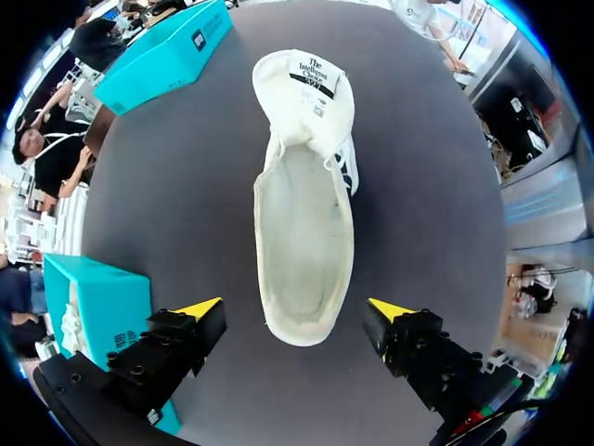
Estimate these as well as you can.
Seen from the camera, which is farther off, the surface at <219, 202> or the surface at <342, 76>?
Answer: Looking at the surface at <219, 202> and the surface at <342, 76>, the one further back is the surface at <219, 202>.
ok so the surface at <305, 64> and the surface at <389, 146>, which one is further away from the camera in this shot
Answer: Of the pair the surface at <305, 64> and the surface at <389, 146>, the one farther out is the surface at <389, 146>.
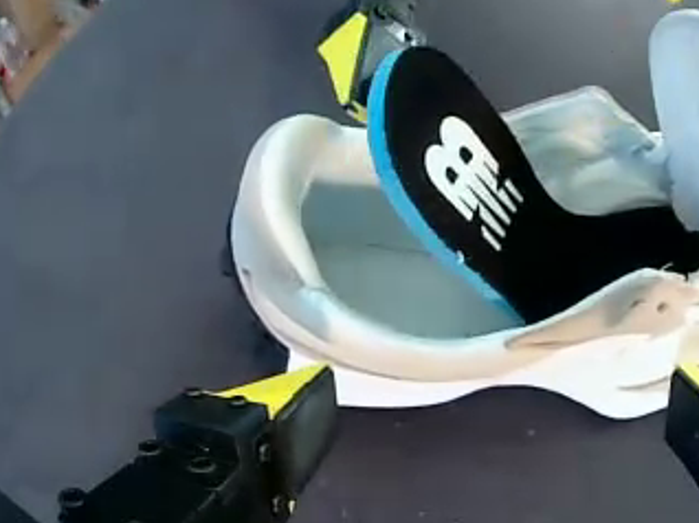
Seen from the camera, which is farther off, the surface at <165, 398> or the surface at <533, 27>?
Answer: Looking at the surface at <165, 398> and the surface at <533, 27>, the one further back is the surface at <533, 27>.
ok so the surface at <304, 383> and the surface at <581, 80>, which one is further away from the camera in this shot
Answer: Of the pair the surface at <304, 383> and the surface at <581, 80>, the one farther out is the surface at <581, 80>.
